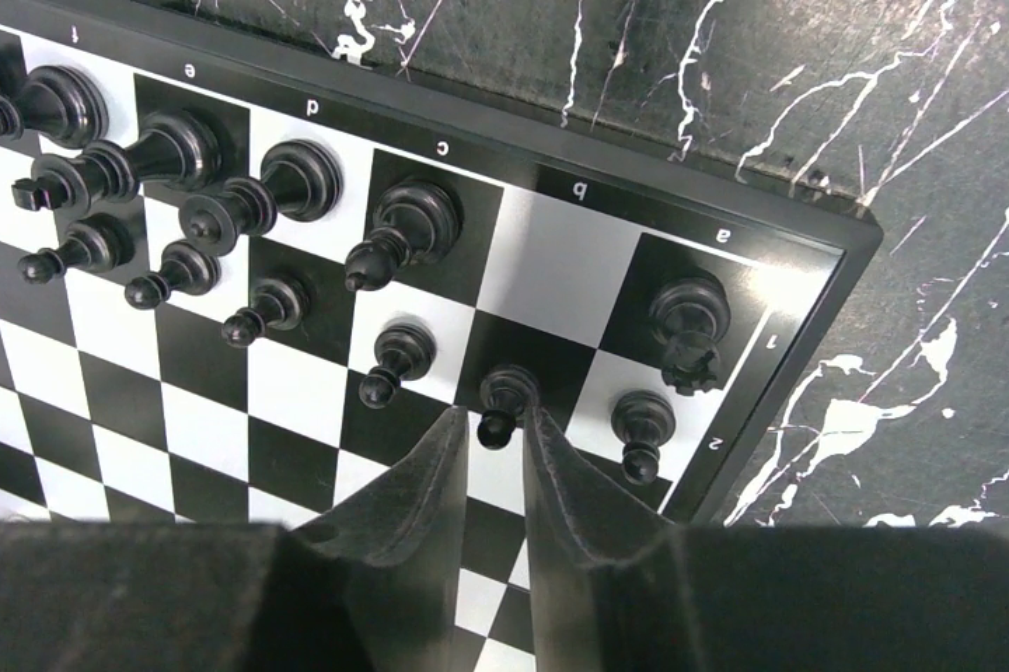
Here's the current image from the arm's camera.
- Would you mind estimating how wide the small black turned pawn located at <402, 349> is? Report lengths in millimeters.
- 12 millimeters.
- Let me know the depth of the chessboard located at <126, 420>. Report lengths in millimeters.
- 209 millimeters.
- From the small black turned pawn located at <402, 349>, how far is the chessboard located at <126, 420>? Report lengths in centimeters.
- 12 centimeters.
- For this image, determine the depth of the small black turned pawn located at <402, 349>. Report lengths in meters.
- 0.15 meters.
